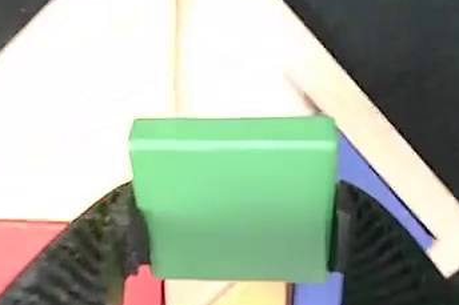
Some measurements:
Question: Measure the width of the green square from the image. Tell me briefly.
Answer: In reality, the green square is 3.9 centimeters wide.

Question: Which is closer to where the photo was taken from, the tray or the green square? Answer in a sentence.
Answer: Between the tray and the green square, the lens is nearest to the green square.

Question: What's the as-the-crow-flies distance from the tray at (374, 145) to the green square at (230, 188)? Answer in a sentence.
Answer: Measured point to point, the tray and the green square are 5.9 centimeters apart.

